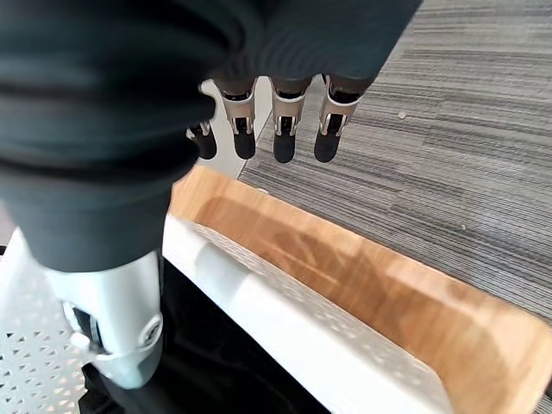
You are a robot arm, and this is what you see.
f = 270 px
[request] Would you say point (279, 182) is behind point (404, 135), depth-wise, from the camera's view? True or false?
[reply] True.
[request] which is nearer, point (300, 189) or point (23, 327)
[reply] Point (23, 327).
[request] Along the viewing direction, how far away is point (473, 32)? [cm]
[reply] 60.6 cm.
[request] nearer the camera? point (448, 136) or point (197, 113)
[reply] Point (197, 113).
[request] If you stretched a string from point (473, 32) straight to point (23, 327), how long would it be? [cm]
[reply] 90.5 cm.
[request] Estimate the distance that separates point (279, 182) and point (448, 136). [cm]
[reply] 41.4 cm.
